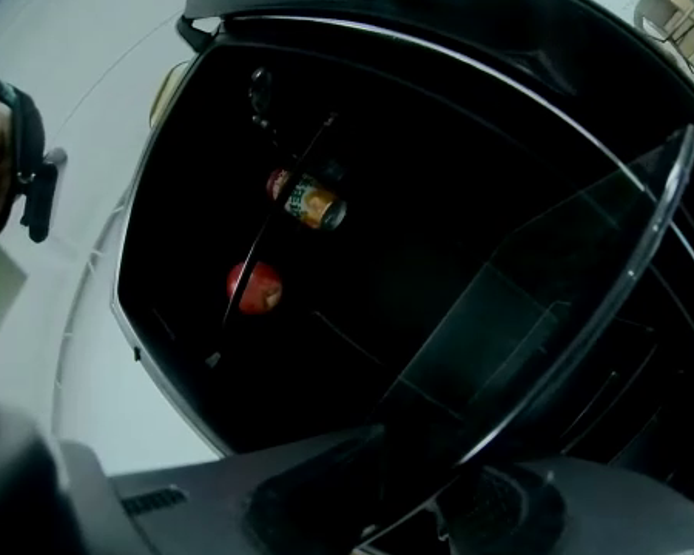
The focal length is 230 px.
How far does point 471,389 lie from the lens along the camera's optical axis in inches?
13.98

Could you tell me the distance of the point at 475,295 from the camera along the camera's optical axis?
1.166ft

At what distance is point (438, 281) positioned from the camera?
37.8 centimetres

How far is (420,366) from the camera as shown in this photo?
0.394 m

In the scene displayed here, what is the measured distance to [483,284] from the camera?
35.0 centimetres

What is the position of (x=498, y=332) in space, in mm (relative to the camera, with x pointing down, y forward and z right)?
(91, 337, 260)

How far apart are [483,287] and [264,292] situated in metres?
0.341

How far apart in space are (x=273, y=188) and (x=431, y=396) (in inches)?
17.36

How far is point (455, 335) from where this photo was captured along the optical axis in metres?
0.369

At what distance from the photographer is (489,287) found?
0.345 meters

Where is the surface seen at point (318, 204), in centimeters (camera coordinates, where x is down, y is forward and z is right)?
(-9.4, 30.4, -3.8)

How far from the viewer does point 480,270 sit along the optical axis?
0.351m

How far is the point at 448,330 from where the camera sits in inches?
14.76

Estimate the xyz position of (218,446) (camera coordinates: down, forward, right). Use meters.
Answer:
(0.152, 0.183, -0.132)

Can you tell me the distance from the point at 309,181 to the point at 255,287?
155 millimetres
